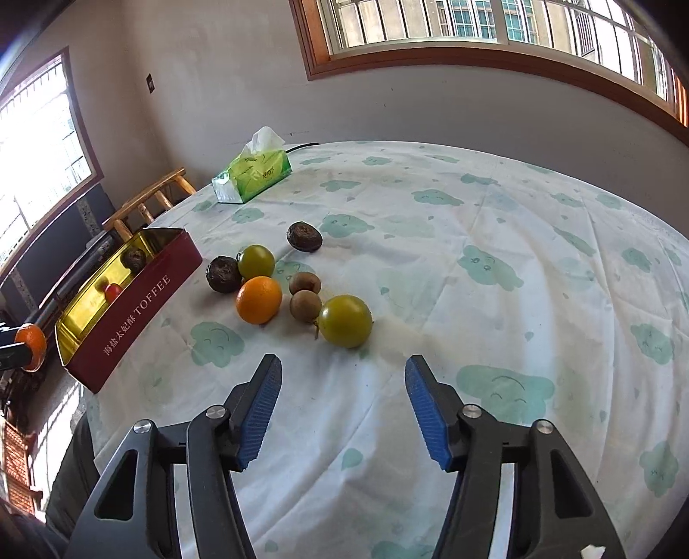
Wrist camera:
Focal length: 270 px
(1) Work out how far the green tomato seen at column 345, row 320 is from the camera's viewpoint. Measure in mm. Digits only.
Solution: 168
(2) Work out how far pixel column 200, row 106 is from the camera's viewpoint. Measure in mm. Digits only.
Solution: 1266
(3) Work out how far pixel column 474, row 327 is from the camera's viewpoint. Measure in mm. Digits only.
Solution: 175
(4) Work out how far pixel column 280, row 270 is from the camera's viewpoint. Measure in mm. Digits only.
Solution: 264
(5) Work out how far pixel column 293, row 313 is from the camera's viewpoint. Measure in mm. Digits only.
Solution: 203
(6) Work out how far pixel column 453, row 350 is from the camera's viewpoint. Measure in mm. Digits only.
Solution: 167
